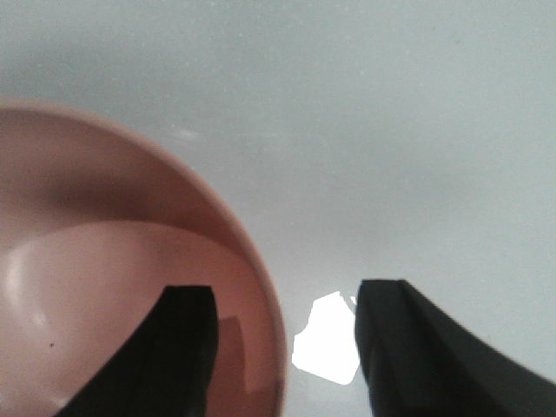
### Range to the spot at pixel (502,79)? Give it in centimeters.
About 15.7 centimeters

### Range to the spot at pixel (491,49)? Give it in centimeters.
About 15.6 centimeters

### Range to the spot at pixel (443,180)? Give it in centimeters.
About 16.2 centimeters

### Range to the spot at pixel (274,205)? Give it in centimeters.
About 16.3 centimeters

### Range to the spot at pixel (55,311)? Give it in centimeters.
About 15.4 centimeters

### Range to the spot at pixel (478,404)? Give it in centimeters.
About 6.6 centimeters

